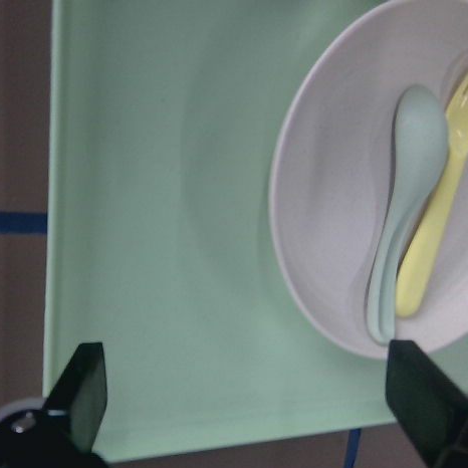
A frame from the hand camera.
Query: how big is the handle @ (420, 256) lengthwise
I need it in cm.
Result: ~10.1 cm
Query: How far is the handle @ (420, 256) from where the picture was taken (cm)?
Result: ~28.0 cm
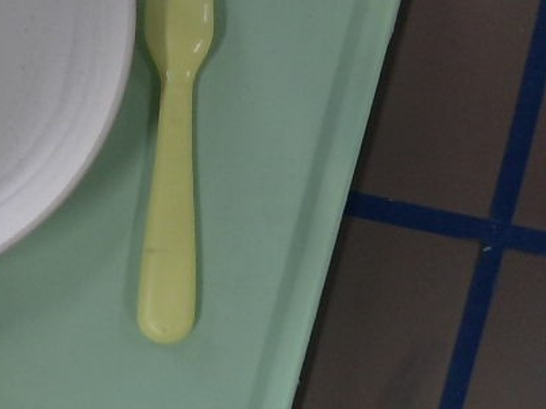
Query: How far is the handle @ (166, 298) from where the picture was taken (cm)?
Result: ~23.7 cm
